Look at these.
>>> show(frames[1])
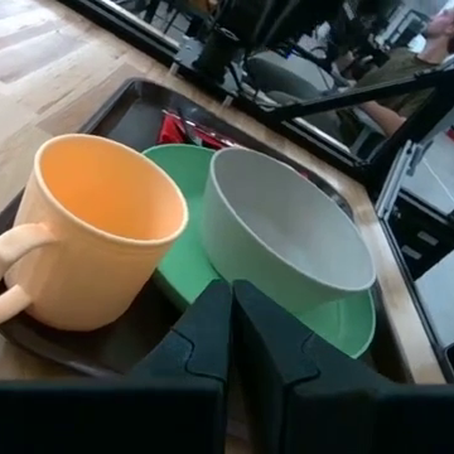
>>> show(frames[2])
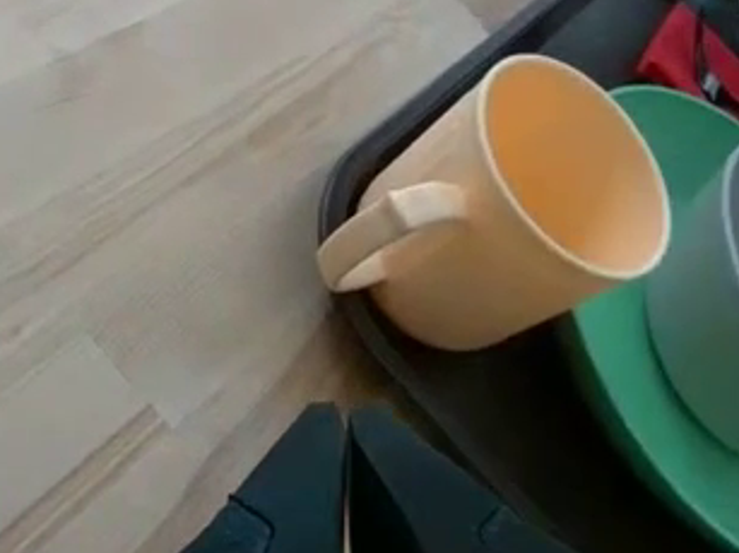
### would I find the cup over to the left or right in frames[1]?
Left.

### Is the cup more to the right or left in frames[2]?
Right.

